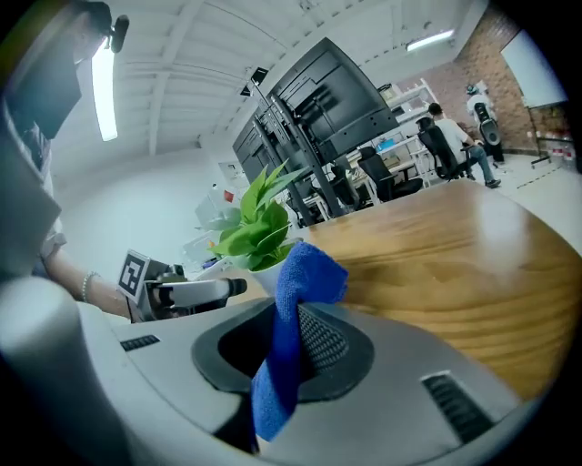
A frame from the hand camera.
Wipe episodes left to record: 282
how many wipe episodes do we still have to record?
There are 282 wipe episodes left to record.
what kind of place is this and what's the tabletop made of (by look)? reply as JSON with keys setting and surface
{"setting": "office or workshop", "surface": "wood"}
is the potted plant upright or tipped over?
roughly upright
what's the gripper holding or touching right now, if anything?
The gripper is holding a blue cloth.
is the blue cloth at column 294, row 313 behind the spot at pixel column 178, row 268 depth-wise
No.
